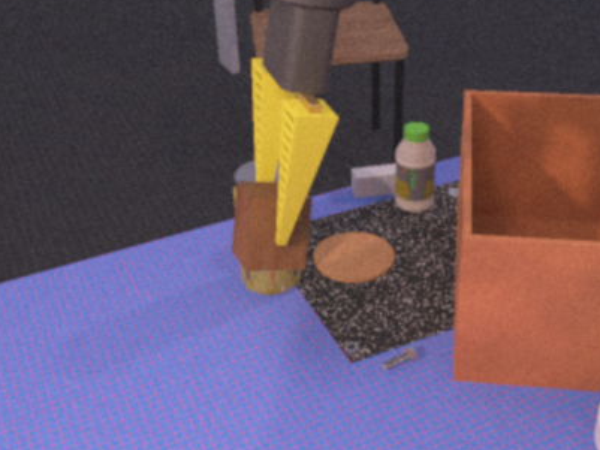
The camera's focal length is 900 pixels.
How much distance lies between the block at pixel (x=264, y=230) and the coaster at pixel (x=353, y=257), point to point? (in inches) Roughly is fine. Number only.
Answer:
17
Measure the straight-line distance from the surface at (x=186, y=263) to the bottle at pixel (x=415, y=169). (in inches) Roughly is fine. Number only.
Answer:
12
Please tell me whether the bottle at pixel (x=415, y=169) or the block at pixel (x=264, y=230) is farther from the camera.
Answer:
bottle
